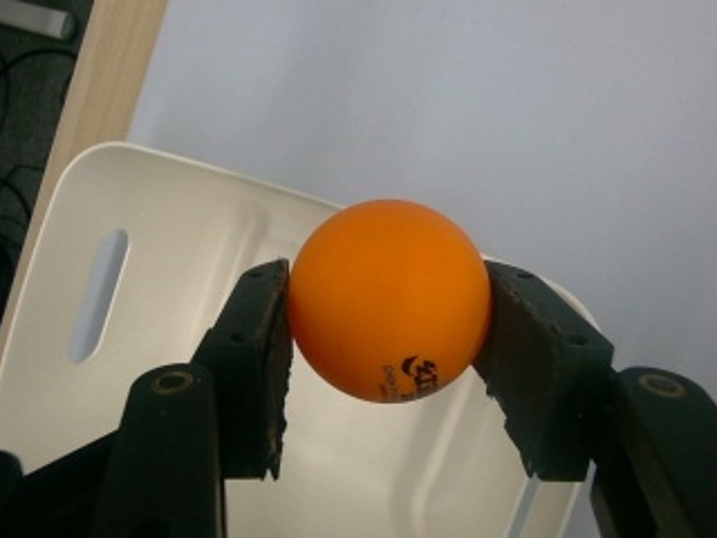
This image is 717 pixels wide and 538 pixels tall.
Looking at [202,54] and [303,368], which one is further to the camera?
[202,54]

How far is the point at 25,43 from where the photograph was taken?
128.2cm

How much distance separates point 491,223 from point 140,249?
0.745ft

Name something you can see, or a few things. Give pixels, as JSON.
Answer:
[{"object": "ball", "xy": [388, 299]}]

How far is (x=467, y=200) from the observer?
331 mm

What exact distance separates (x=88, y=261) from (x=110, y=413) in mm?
110

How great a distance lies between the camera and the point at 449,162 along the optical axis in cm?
33.5

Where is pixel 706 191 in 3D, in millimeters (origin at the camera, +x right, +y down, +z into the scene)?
(209, -46, 297)

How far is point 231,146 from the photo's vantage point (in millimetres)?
376

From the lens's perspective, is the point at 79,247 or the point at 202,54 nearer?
the point at 79,247

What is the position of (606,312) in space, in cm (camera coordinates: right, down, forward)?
(15.5, 2.7, 30.9)

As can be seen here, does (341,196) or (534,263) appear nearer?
(534,263)

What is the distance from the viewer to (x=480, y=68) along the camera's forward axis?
331mm

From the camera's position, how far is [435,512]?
324 mm

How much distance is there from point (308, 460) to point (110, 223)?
20.9 cm

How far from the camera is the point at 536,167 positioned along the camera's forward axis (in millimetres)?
321

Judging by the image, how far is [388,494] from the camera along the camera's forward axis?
33.2 cm

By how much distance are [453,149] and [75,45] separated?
1.31 meters
